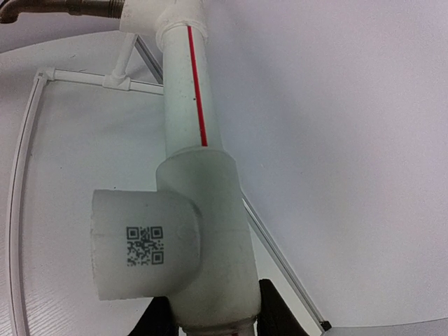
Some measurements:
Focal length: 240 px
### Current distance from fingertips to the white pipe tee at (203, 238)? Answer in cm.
~3.9 centimeters

